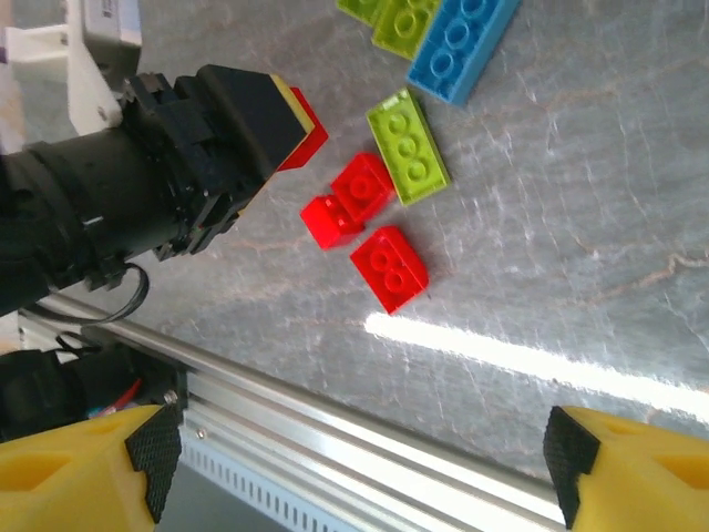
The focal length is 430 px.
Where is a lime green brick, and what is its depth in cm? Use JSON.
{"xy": [407, 146], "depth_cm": 26.7}
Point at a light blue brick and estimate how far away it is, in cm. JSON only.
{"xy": [463, 44], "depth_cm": 22.7}
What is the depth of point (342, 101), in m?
0.30
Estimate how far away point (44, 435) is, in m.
0.07
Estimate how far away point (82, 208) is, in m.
0.17
